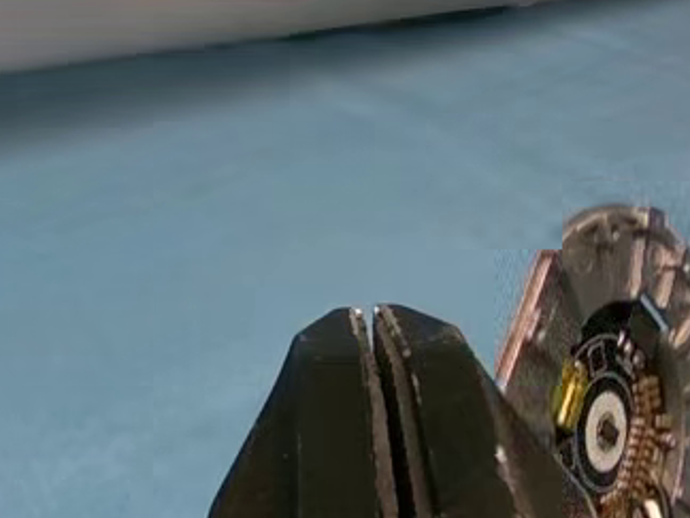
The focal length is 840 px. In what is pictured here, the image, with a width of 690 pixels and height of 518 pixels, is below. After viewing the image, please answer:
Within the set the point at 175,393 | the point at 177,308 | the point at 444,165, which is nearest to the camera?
the point at 175,393

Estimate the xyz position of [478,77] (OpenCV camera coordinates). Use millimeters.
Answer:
(89, -122, 567)

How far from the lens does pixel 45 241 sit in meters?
0.34

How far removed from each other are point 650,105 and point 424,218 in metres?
0.24

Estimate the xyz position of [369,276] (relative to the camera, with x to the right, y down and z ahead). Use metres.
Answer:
(0.010, 0.007, 0.349)

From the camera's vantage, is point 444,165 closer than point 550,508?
No

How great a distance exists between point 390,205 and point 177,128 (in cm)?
12.7

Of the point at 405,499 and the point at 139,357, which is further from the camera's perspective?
the point at 139,357

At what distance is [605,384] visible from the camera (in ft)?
0.48

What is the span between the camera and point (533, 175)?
451 mm

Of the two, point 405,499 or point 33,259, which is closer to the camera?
point 405,499

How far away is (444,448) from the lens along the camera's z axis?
73 millimetres

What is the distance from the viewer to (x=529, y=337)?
0.12 metres

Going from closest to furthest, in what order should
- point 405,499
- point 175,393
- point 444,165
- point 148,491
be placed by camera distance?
1. point 405,499
2. point 148,491
3. point 175,393
4. point 444,165

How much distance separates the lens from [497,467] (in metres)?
0.07

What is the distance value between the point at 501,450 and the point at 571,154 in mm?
429

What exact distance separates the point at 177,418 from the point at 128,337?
0.143 feet

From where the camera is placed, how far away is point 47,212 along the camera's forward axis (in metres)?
0.36

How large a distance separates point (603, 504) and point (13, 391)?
0.19m

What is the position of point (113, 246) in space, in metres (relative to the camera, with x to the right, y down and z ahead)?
(-0.096, -0.005, 0.342)

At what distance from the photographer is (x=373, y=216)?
15.46 inches

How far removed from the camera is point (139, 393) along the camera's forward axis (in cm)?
27.0

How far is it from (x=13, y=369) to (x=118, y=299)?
51 millimetres
